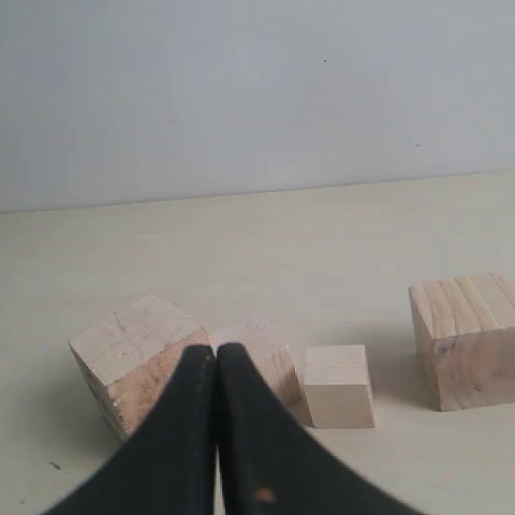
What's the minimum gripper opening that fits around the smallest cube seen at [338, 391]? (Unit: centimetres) roughly 4.2 cm
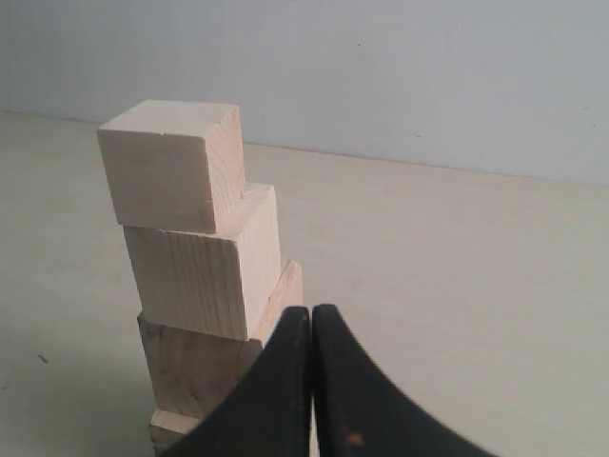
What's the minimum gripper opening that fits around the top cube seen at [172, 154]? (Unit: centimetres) roughly 5.3 cm
